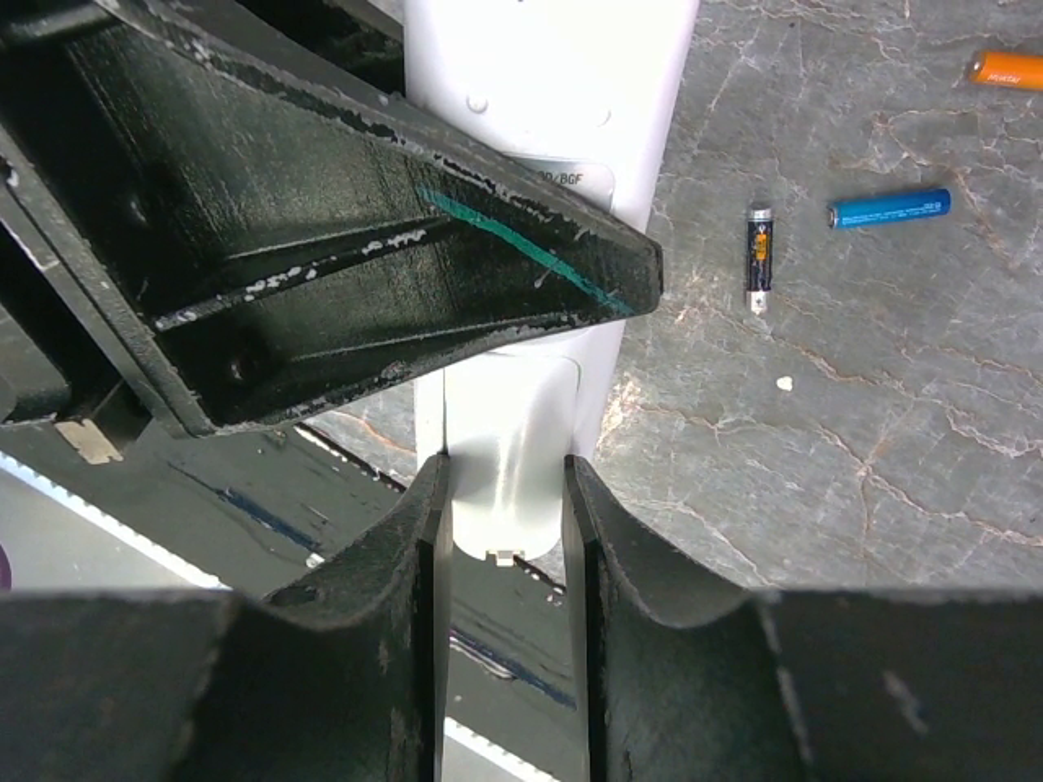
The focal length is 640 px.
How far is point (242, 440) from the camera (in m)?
0.333
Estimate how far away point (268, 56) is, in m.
0.080
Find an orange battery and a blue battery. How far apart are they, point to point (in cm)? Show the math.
Orange battery: pixel (1001, 69), depth: about 22.6 cm
Blue battery: pixel (932, 202), depth: about 24.2 cm
Gap in the image plane: about 4.5 cm
Depth gap = 24.2 - 22.6 = 1.6 cm
Straight-line distance = sqrt(gap in the image plane^2 + depth gap^2) = sqrt(4.5^2 + 1.6^2) = 4.8 cm
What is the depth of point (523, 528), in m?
0.153
